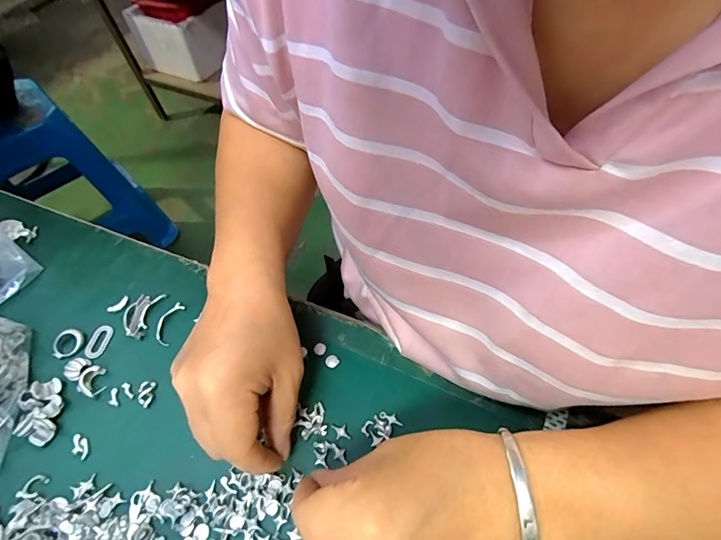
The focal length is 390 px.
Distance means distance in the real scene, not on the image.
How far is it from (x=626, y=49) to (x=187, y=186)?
4.525ft

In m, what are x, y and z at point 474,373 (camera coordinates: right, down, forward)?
(0.071, 0.065, 0.244)

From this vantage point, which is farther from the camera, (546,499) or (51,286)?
(51,286)

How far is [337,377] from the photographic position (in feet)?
0.918

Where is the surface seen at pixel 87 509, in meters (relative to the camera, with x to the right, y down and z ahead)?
(-0.170, 0.149, 0.242)

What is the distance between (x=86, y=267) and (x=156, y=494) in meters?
0.218

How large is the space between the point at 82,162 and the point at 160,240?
0.300 meters

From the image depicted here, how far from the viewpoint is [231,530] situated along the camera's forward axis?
0.231 meters

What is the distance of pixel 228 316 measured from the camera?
227 mm

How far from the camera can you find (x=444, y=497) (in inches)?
6.52

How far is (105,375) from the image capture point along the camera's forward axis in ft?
0.961

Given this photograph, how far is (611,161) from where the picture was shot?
5.61 inches

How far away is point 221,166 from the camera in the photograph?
12.43 inches

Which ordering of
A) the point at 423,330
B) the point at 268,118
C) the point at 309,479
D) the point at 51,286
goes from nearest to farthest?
the point at 309,479, the point at 423,330, the point at 268,118, the point at 51,286

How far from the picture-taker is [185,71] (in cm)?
125.6

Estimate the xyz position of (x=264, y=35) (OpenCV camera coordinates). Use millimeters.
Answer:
(-51, -125, 207)

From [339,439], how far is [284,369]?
0.066 metres

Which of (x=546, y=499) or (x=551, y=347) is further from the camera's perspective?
(x=551, y=347)

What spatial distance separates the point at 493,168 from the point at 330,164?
97mm

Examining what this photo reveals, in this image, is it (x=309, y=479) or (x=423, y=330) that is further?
(x=423, y=330)

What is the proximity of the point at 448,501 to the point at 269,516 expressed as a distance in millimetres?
126

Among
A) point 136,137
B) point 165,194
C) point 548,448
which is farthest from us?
point 136,137

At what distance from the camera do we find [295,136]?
0.294 metres
